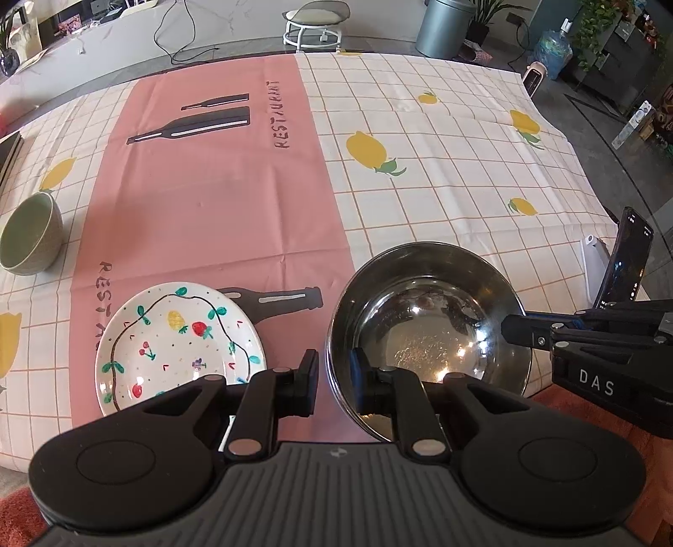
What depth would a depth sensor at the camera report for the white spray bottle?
This image doesn't seem to have a white spray bottle in it.
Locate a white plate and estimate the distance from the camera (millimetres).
(x=176, y=344), 221 mm
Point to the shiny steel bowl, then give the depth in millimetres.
(x=420, y=327), 190 mm
